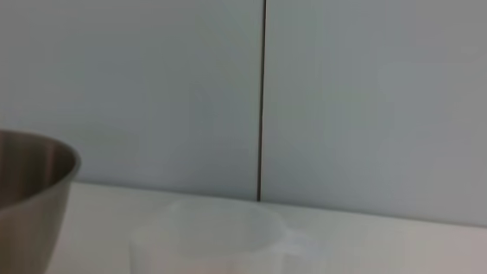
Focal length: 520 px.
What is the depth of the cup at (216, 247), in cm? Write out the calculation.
Actual size: about 14.2 cm
Endpoints: (130, 247), (316, 247)
Size in the image = 316 - 130 = 186 px
Depth = focal length * actual size / size in the image = 520 * 14.2 / 186 = 39.7 cm
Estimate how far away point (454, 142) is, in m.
0.46
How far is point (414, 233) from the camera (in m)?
0.45
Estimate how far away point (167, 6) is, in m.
0.49
